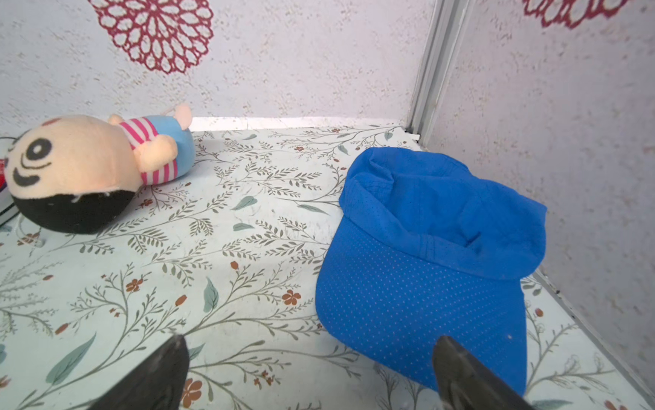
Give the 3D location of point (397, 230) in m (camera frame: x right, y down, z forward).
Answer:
(0.061, 0.021, 0.228)

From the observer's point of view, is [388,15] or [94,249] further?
[388,15]

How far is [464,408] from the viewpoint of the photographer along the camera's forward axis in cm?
8.4

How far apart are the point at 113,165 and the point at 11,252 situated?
12.8 centimetres

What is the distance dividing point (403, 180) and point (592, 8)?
23.1 cm

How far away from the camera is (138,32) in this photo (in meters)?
0.39

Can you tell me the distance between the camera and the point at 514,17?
34.0 centimetres

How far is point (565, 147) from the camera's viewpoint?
0.29 metres

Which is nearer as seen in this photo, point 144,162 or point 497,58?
point 144,162

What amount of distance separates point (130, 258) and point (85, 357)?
8.6cm

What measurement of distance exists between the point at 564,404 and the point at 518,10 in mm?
393

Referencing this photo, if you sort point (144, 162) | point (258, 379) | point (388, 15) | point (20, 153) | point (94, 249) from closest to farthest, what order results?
point (258, 379), point (20, 153), point (94, 249), point (144, 162), point (388, 15)

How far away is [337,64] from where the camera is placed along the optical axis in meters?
0.47

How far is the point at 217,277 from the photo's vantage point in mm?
226

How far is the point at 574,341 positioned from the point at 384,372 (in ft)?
0.51

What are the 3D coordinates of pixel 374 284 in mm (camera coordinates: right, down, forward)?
(35, 57, 197)

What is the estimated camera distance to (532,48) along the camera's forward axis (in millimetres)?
319

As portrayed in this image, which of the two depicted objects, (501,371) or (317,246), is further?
(317,246)

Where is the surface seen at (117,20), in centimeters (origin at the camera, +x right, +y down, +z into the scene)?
(-32.7, -26.7, 37.2)

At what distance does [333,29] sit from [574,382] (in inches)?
19.60

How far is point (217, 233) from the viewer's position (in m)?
0.27

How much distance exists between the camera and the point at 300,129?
46.8cm

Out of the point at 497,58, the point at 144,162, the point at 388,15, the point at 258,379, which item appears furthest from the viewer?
the point at 388,15
